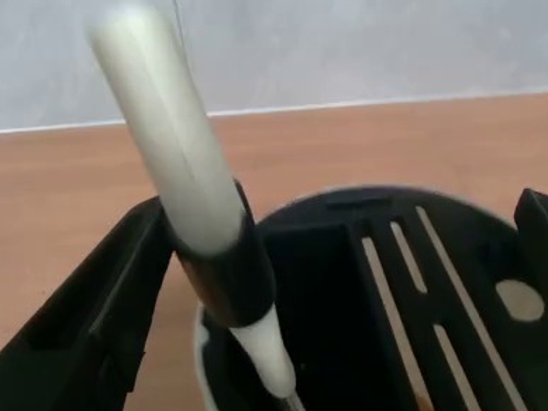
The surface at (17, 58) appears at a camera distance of 653 mm.
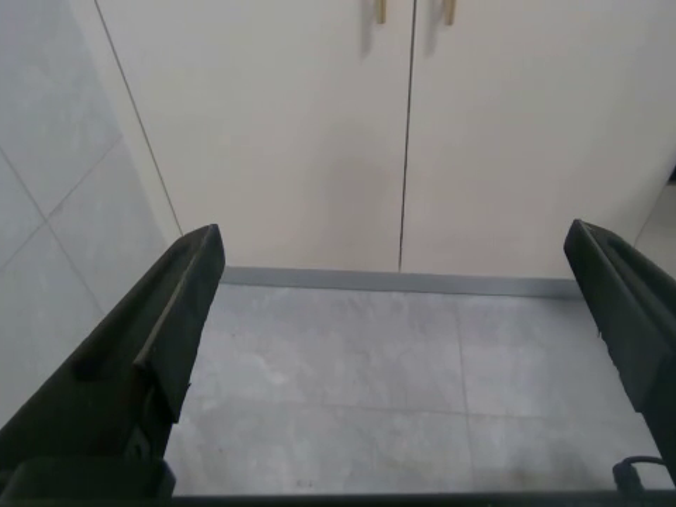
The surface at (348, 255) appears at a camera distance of 902 mm.
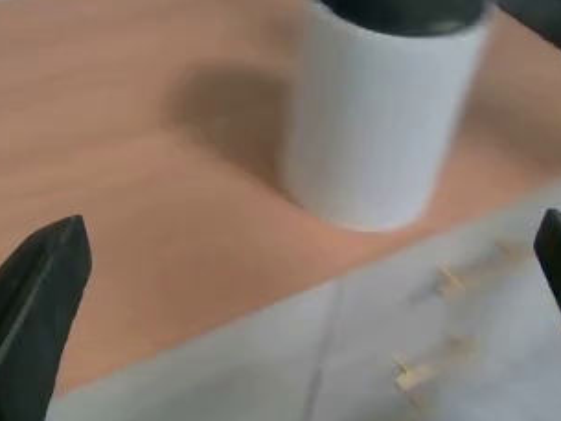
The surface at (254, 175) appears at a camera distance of 617 mm.
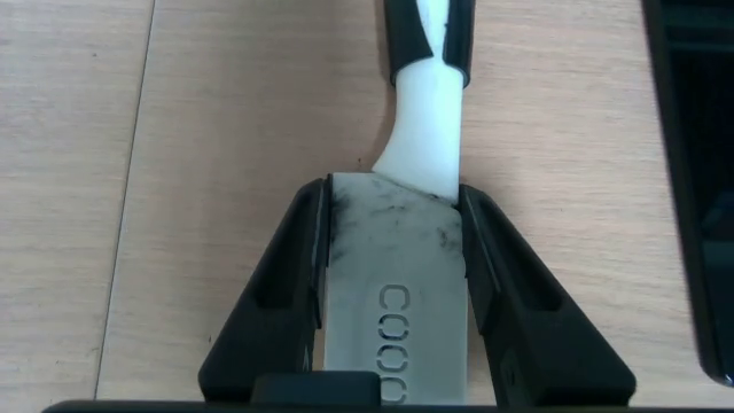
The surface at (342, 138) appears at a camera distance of 159 mm.
